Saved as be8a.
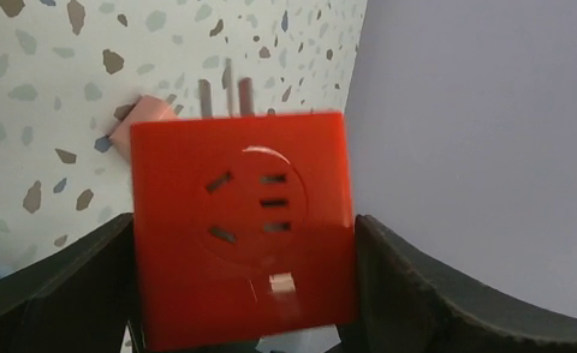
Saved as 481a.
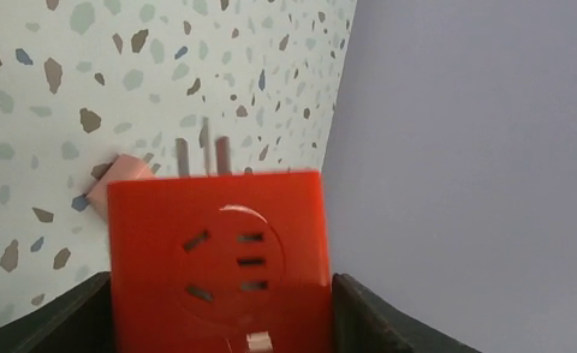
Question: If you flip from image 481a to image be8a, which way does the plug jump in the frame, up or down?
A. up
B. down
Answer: A

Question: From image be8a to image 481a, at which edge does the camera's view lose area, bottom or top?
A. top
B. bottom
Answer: B

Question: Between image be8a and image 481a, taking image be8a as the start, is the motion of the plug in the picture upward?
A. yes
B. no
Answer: B

